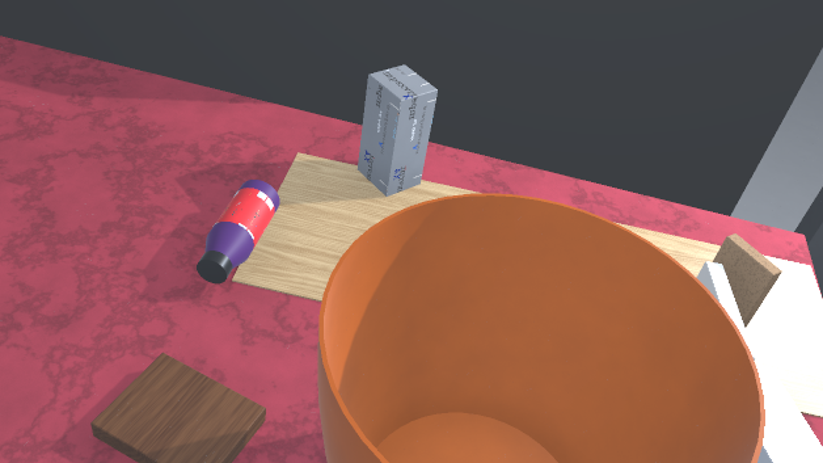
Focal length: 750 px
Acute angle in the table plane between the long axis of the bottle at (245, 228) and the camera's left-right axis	77°
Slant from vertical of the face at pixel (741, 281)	0°
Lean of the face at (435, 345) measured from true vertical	12°
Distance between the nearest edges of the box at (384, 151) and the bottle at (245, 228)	0.122 meters
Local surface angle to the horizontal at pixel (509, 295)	81°
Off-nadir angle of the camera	49°
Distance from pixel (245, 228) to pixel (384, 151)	0.184 meters
